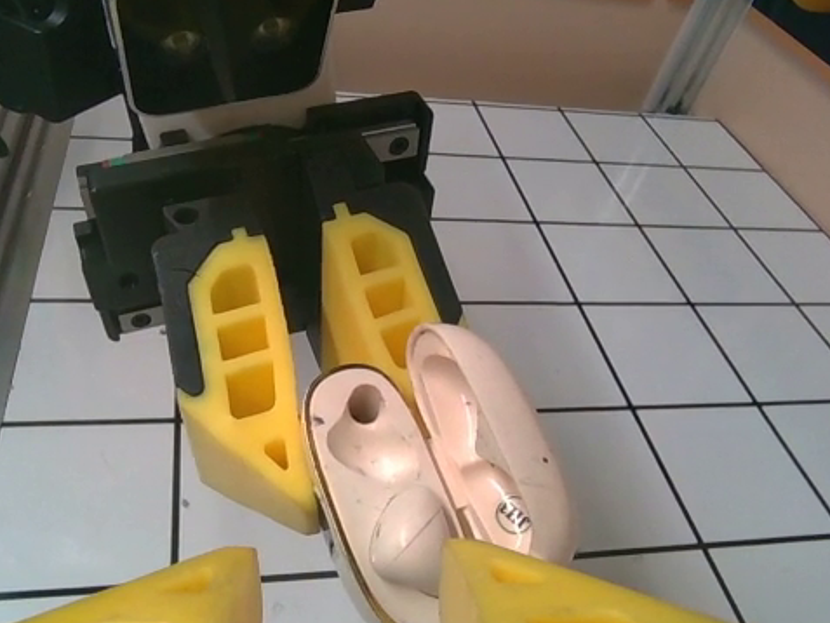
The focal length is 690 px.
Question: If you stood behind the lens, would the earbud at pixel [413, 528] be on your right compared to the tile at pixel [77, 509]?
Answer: yes

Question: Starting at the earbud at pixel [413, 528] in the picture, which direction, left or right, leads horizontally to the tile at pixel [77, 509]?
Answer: left

